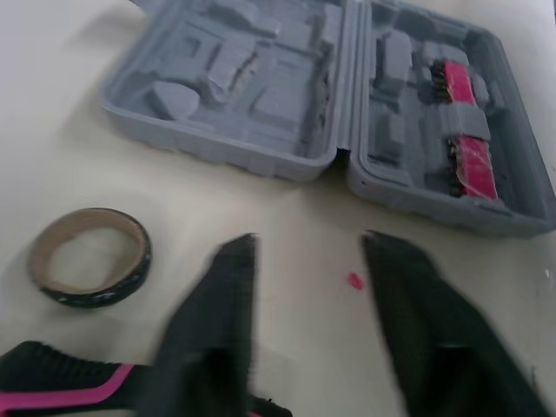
<question>How wide should I open the fingers to get around the black tape roll?</question>
<answer>45 millimetres</answer>
<question>how far away is the black tape roll from the camera in this shot</question>
<answer>141 millimetres</answer>
